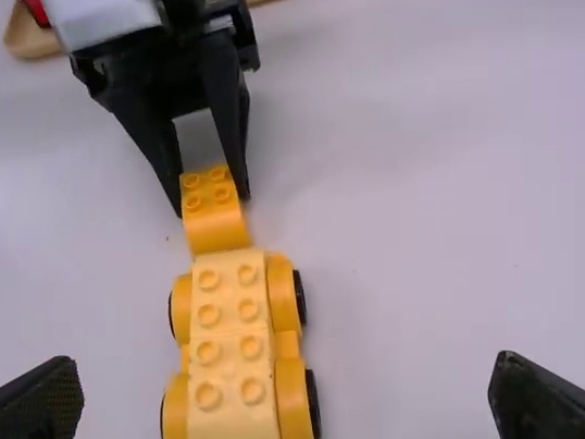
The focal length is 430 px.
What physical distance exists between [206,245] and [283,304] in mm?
65

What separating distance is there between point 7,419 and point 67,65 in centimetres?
39.1

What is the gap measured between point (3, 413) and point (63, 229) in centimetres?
21.8

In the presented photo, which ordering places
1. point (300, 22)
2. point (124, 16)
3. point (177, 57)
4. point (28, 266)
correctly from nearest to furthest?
point (124, 16)
point (177, 57)
point (28, 266)
point (300, 22)

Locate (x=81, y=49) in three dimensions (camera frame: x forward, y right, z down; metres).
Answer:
(0.170, -0.086, -0.069)

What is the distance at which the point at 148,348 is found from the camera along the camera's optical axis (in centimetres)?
20.8

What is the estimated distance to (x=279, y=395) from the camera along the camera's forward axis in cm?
15.5

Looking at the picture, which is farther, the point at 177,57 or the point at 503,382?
the point at 177,57

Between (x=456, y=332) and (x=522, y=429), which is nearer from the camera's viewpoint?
(x=522, y=429)

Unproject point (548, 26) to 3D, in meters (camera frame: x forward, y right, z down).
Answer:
(0.338, 0.201, -0.151)

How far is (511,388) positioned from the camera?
0.284 ft

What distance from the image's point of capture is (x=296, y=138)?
289 mm

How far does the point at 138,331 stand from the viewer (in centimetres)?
21.4

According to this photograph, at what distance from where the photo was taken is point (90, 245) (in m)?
0.25

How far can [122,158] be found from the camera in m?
0.30

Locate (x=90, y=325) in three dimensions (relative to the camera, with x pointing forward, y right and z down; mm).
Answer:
(219, -106, 55)

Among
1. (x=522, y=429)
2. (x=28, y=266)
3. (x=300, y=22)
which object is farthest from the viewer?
(x=300, y=22)

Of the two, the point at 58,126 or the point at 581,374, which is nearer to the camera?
the point at 581,374

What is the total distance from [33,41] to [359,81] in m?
0.33

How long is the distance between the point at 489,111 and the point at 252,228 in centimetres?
17.6

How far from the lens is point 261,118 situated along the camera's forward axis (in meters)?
0.31

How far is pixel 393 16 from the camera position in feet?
1.22

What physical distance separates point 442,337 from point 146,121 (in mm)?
184
